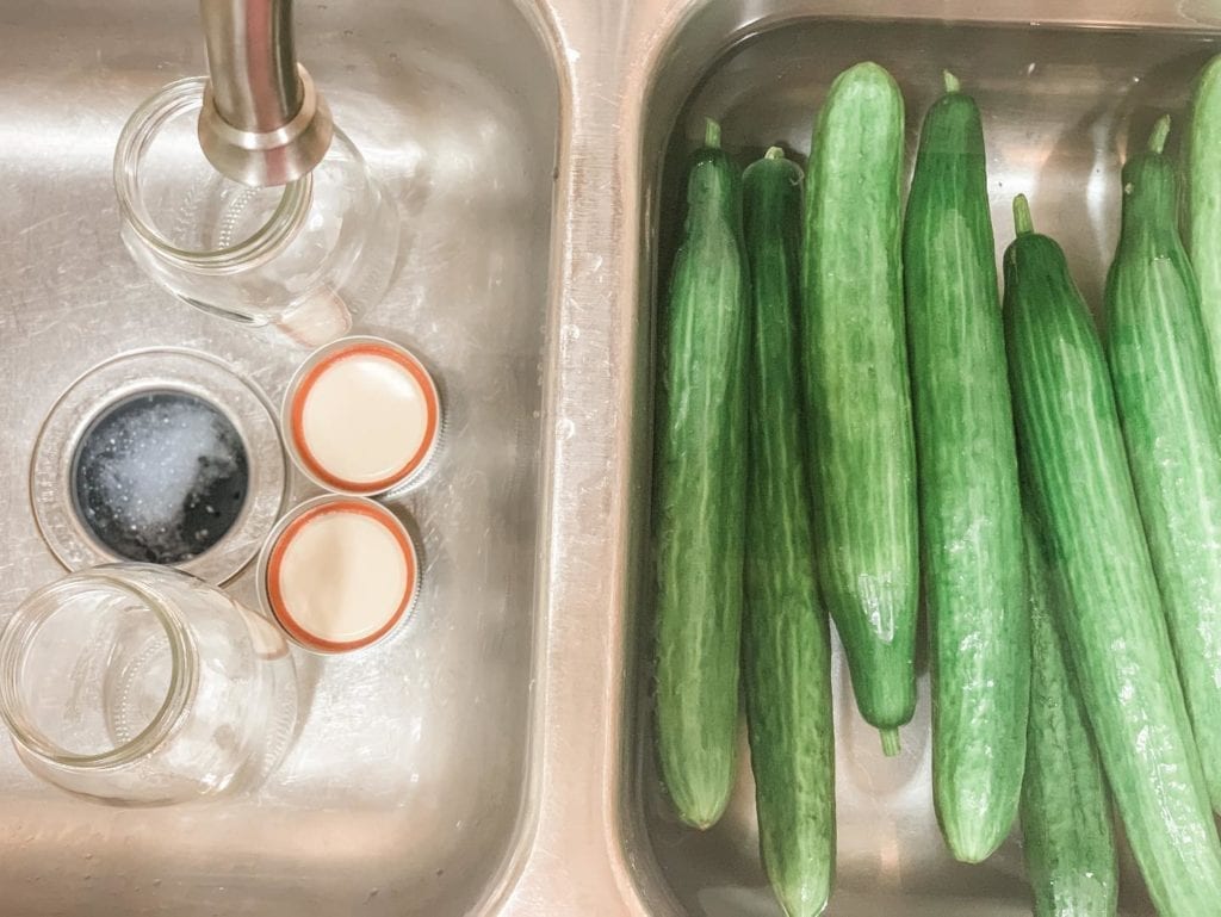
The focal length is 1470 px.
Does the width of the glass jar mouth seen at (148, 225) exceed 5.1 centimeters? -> yes
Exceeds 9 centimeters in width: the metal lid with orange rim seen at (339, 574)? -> no
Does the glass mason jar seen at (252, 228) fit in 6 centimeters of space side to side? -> no
